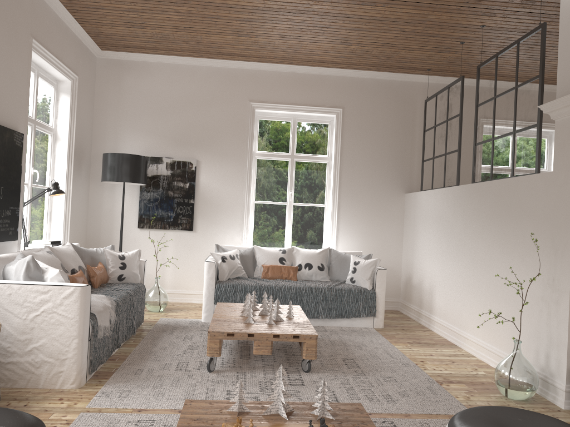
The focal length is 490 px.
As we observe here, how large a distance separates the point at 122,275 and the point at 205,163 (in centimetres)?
210

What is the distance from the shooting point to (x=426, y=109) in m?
6.21

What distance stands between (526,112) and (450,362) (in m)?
2.13

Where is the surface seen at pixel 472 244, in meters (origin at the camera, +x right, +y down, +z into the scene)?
(1.72, 0.29, 4.52)

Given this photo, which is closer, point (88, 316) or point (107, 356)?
point (88, 316)

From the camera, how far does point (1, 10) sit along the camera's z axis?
12.5 ft

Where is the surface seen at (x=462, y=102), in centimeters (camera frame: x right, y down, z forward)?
(186, -117, 518)

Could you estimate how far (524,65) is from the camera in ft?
13.2

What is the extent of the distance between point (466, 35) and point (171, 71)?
11.5 feet

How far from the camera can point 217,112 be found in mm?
6300

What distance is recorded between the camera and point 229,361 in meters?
3.78

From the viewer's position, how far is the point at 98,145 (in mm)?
6175

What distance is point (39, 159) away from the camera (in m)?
5.14

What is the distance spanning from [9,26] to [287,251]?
345cm

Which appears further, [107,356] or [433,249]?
[433,249]

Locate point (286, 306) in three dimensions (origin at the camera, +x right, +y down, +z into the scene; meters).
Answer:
(0.02, 0.87, 4.62)

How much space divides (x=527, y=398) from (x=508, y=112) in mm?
2345

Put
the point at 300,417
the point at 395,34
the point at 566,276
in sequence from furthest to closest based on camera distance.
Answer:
the point at 395,34
the point at 566,276
the point at 300,417

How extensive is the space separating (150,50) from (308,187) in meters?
2.61

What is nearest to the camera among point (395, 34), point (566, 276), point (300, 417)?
point (300, 417)

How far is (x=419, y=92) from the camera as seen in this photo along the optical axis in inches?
257

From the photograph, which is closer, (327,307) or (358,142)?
(327,307)

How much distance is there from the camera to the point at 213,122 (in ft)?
20.7
